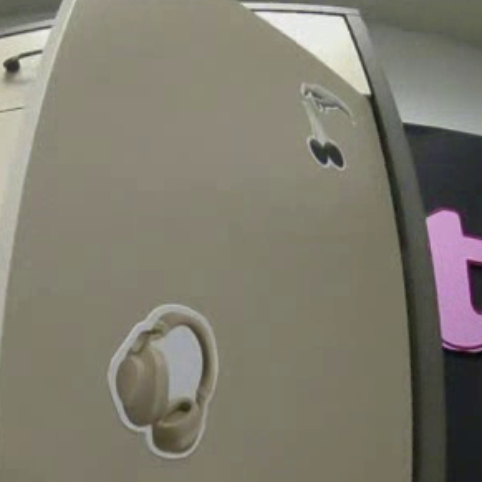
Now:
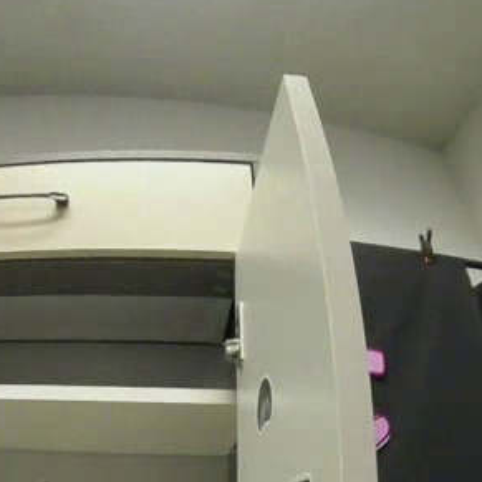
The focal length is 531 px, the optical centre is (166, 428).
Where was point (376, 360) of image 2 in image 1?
[481, 249]
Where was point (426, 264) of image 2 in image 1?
out of view
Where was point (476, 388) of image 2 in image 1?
out of view
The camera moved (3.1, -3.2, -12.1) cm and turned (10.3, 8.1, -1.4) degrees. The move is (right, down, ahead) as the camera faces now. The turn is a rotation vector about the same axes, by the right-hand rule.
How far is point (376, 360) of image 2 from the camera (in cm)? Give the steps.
In image 1: (481, 249)
Lens distortion: too large to triangulate
Estimated depth ≈ 117.3 cm
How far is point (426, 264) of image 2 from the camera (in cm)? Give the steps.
In image 1: out of view, so can't triangulate
Estimated depth ≈ 130.0 cm
